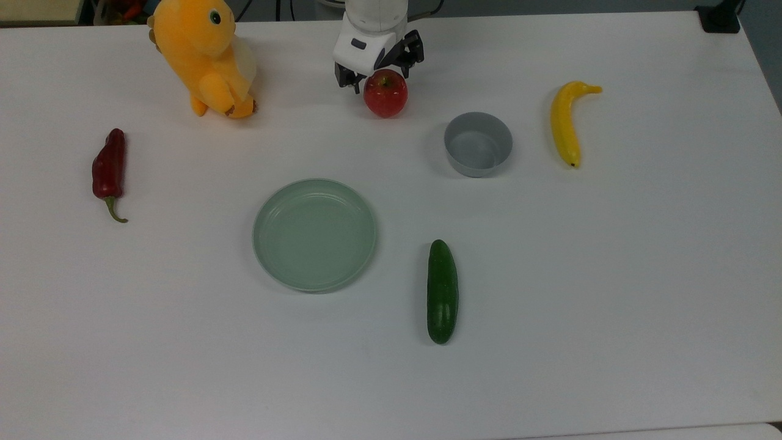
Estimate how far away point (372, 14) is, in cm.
72.3
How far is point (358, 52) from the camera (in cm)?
76.4
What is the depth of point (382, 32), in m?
0.76
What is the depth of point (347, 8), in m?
0.75
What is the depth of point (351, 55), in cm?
76.5
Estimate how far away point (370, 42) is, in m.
0.76
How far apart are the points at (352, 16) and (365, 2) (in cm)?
5.6
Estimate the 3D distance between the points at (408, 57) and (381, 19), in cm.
19.7
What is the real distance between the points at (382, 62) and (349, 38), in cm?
9.3
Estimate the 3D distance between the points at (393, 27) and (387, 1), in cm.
6.4
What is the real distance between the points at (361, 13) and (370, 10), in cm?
2.2
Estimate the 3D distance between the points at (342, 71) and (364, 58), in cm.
12.1
